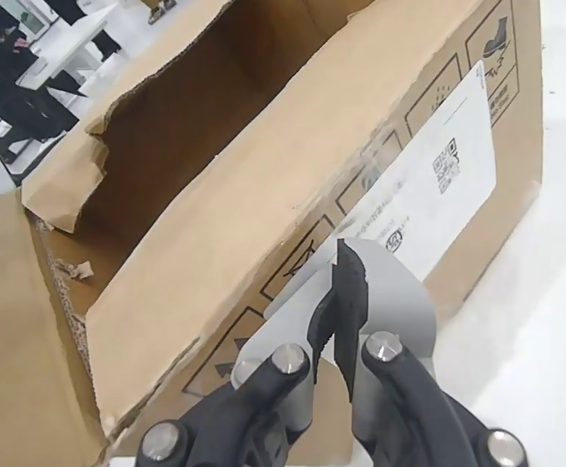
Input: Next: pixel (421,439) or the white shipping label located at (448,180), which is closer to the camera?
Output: pixel (421,439)
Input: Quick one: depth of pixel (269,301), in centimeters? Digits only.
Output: 12
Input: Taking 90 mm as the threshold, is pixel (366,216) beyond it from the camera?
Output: yep
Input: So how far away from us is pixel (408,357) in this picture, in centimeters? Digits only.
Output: 8
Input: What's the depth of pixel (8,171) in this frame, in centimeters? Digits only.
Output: 212
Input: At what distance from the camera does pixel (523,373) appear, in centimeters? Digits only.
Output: 17
